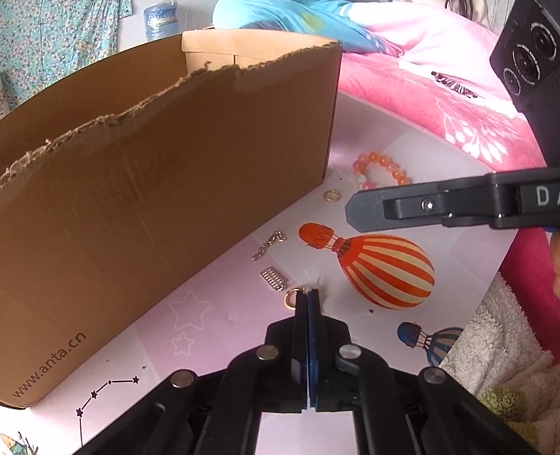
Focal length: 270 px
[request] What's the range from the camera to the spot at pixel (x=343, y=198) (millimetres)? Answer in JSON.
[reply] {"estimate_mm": 197}
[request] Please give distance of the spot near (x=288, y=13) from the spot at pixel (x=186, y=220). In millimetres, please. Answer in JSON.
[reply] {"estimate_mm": 513}
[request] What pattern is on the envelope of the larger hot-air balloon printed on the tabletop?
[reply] Orange and white stripes
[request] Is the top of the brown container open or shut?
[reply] It is open.
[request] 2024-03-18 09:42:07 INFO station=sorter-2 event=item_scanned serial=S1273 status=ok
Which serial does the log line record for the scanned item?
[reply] S1273
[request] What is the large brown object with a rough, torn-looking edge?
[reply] It is a cardboard box.
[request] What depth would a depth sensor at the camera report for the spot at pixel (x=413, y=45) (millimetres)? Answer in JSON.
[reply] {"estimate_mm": 417}
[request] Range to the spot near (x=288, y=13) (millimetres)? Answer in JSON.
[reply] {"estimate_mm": 411}
